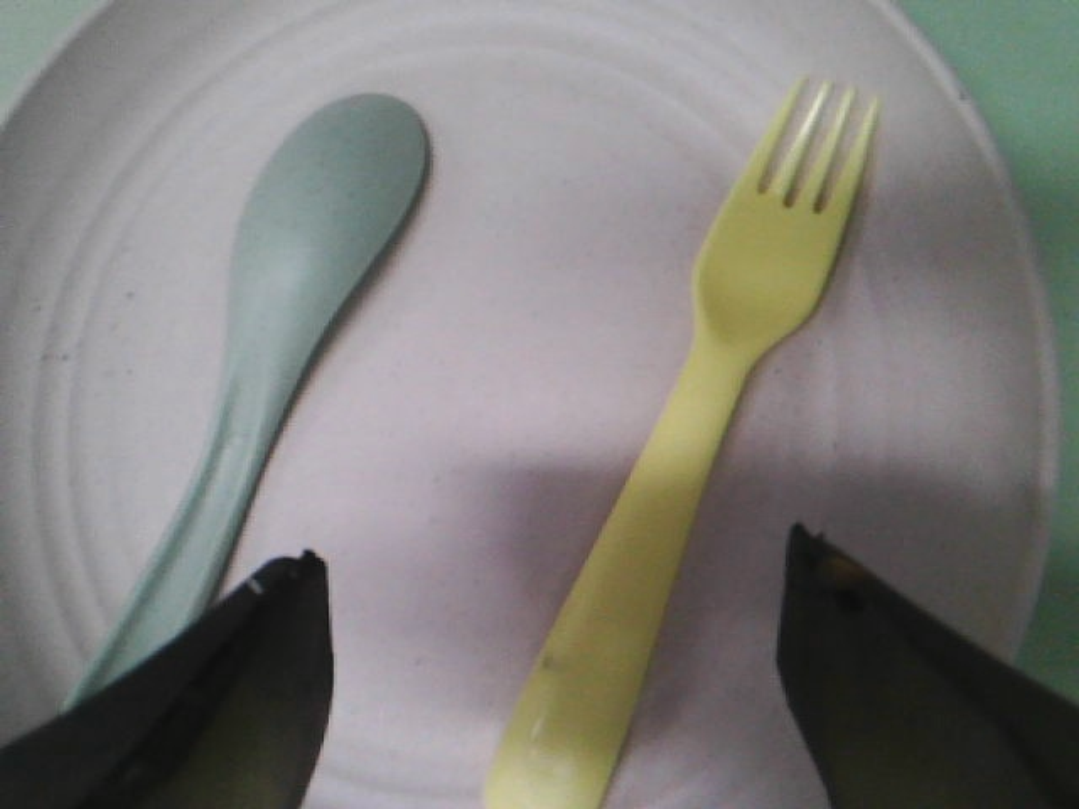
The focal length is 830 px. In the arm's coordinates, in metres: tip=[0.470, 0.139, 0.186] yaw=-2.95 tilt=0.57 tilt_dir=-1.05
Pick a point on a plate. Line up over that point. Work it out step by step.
Plate: pixel (474, 413)
Where the gripper would land: (604, 590)
Offset right in the image ~ -0.026 m
Offset up in the image ~ 0.037 m
Image right, in the arm's axes = (cos(yaw), sin(yaw)) = (cos(-2.95), sin(-2.95)) = (-0.982, -0.190)
Image up, in the arm's axes = (-sin(yaw), cos(yaw)) = (0.190, -0.982)
Move = offset right * image right + offset up * image up = -0.026 * (-0.982, -0.190) + 0.037 * (0.190, -0.982) = (0.033, -0.031) m
Target = tip + move = (0.470, 0.139) + (0.033, -0.031) = (0.503, 0.108) m
Distance to move = sqrt(0.033**2 + (-0.031)**2) = 0.045 m
Lined up to begin with (within 0.02 m)? 0.045 >= 0.02, so no
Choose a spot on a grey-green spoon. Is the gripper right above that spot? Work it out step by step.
Grey-green spoon: pixel (331, 201)
Where the gripper would land: (604, 590)
Offset right in the image ~ -0.053 m
Offset up in the image ~ 0.080 m
Image right, in the arm's axes = (cos(yaw), sin(yaw)) = (cos(-2.95), sin(-2.95)) = (-0.982, -0.190)
Image up, in the arm's axes = (-sin(yaw), cos(yaw)) = (0.190, -0.982)
Move = offset right * image right + offset up * image up = -0.053 * (-0.982, -0.190) + 0.080 * (0.190, -0.982) = (0.067, -0.068) m
Target = tip + move = (0.470, 0.139) + (0.067, -0.068) = (0.537, 0.071) m
Distance to move = sqrt(0.067**2 + (-0.068)**2) = 0.095 m
Lined up (within 0.02 m)? 0.095 >= 0.02, so no
